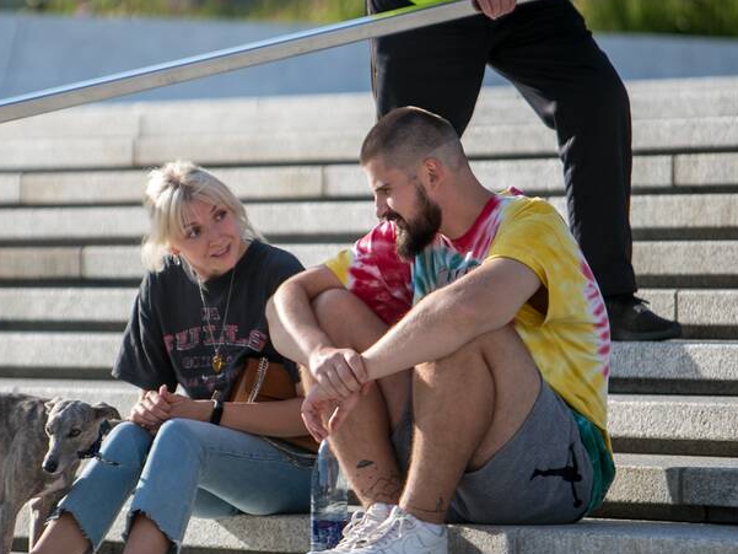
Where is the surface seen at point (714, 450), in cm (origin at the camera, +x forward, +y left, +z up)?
(979, -90, -45)

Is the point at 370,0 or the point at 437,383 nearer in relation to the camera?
the point at 437,383

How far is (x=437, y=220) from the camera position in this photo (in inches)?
352

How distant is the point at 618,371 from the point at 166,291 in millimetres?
1420

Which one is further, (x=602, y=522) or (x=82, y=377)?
(x=82, y=377)

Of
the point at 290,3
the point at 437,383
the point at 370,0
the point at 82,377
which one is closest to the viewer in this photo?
the point at 437,383

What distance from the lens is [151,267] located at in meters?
9.88

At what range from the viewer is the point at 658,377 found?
10442 millimetres

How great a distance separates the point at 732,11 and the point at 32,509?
454 inches

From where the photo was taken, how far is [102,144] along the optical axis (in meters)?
15.9

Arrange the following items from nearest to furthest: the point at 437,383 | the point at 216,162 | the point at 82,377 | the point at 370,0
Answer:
the point at 437,383 < the point at 370,0 < the point at 82,377 < the point at 216,162

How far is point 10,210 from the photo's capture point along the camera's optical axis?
15.1m

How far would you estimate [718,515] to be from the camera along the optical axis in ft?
30.1

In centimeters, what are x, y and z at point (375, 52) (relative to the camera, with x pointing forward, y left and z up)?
(1018, -2, 61)

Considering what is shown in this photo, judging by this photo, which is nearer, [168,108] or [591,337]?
[591,337]

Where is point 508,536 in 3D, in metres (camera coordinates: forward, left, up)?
(8.87, -0.33, -0.62)

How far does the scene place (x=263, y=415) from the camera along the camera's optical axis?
942 cm

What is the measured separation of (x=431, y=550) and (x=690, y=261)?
3065 mm

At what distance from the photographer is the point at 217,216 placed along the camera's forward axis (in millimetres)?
9659

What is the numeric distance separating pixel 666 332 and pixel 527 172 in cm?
285

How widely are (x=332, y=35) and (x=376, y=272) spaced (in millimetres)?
606

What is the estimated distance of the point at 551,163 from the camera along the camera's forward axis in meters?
13.2

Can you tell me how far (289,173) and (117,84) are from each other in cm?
478
